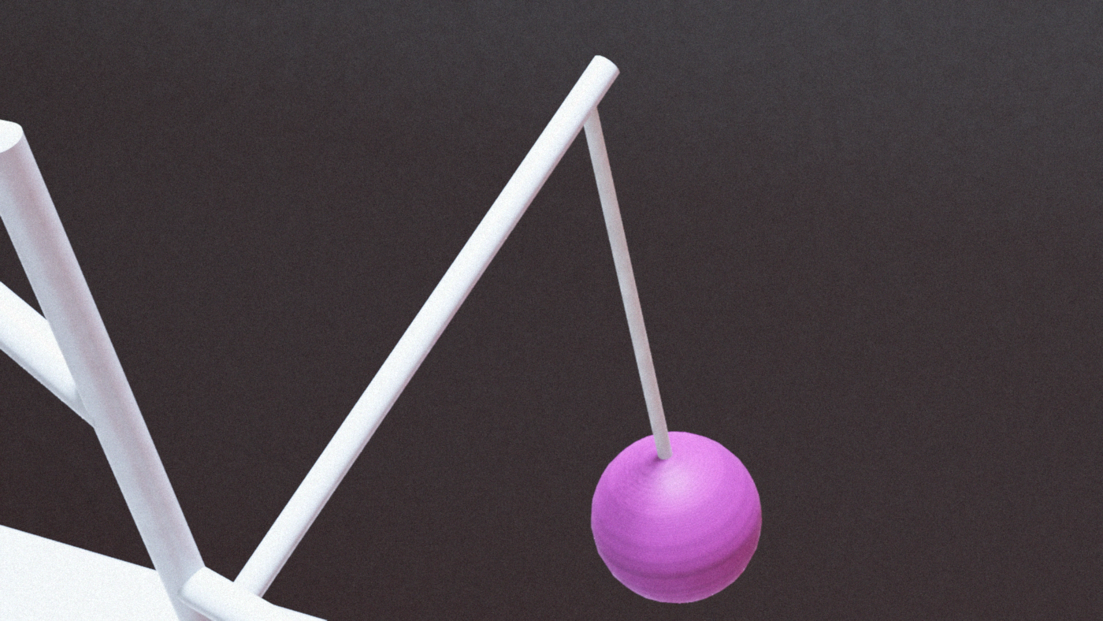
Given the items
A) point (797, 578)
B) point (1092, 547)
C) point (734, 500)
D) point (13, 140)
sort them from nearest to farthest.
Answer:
1. point (13, 140)
2. point (734, 500)
3. point (1092, 547)
4. point (797, 578)

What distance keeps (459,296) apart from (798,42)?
46.9 cm

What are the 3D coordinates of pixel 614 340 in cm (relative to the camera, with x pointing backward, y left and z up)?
(-111.3, -3.0, -1.4)

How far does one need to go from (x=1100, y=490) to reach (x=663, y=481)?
19.66 inches

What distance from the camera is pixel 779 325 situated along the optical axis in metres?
1.051

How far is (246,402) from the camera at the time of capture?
1.300 metres

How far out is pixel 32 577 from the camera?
3.020 ft

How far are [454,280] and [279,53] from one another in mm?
616

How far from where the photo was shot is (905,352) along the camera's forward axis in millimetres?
1024

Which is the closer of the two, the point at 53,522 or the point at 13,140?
the point at 13,140

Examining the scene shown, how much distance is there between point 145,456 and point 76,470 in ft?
3.381

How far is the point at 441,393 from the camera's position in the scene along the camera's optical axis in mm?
1208

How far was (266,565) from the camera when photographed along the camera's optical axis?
0.476 meters

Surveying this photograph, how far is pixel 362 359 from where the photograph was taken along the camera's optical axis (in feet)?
4.006

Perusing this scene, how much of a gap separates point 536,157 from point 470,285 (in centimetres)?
3.1

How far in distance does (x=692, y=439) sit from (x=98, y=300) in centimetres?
77.4

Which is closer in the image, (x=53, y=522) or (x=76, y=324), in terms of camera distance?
(x=76, y=324)

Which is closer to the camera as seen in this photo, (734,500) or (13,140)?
(13,140)

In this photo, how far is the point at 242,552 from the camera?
1412mm

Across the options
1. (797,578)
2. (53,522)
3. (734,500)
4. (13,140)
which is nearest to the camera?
(13,140)

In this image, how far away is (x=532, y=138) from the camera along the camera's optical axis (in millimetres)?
1046

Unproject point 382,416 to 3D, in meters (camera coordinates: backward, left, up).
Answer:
(-0.487, 0.035, -0.022)

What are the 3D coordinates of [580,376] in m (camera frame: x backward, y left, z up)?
(-1.144, -0.014, -0.032)
